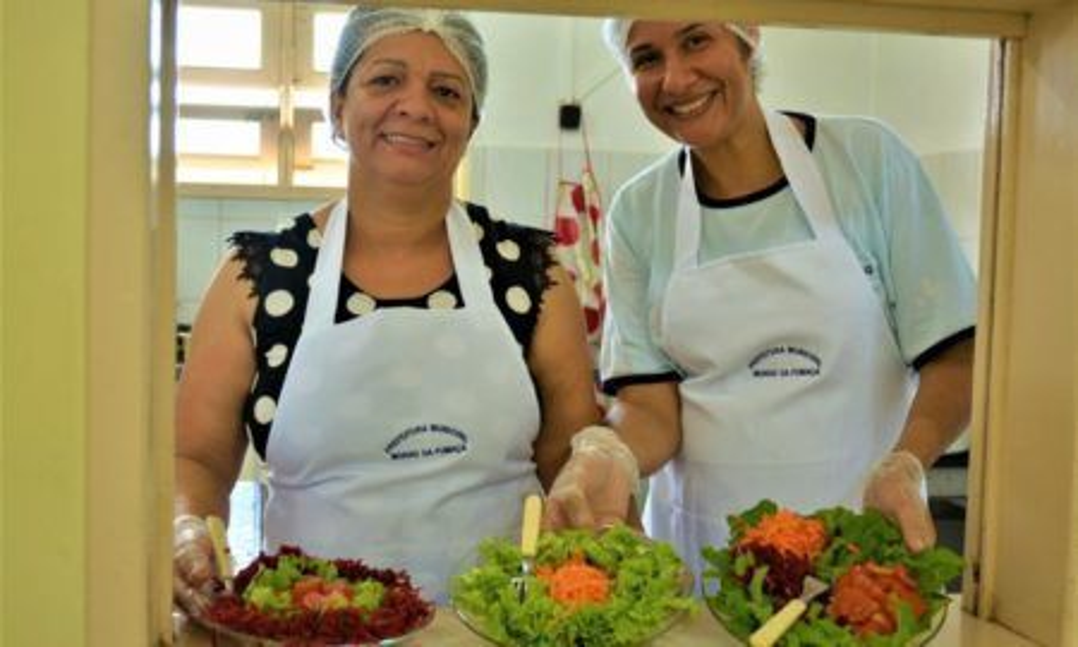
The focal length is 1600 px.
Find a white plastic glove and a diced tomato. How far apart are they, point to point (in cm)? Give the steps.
White plastic glove: at (592, 482), depth ≈ 234.1 cm
Diced tomato: at (873, 597), depth ≈ 187.5 cm
Gap in the image plane ≈ 32.5 cm
Depth gap = 234.1 - 187.5 = 46.6 cm
Total distance = √(gap in the image plane² + depth gap²) = √(32.5² + 46.6²) = 56.8 cm
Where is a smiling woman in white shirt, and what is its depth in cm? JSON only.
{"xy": [770, 307], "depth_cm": 280.1}
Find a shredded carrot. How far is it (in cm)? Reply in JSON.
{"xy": [789, 535], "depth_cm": 197.7}
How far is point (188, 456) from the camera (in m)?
2.541
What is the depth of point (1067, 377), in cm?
182.0
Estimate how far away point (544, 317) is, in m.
2.697
